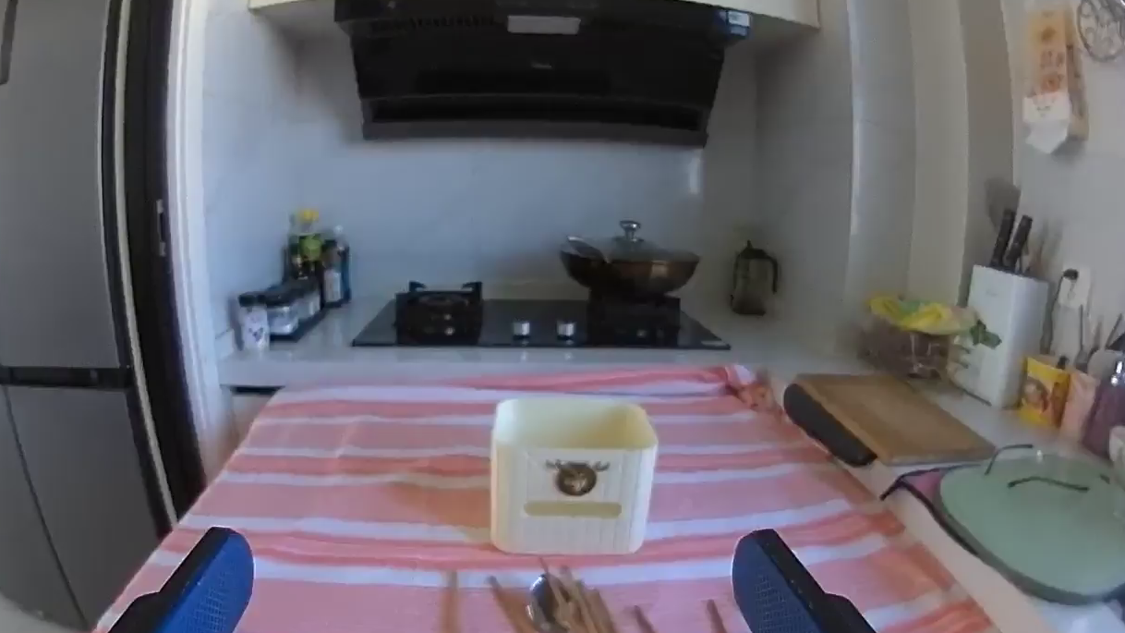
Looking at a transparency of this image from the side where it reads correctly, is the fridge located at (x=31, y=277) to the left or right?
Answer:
Left.
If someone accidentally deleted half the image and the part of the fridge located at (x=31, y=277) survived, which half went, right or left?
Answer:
Right.
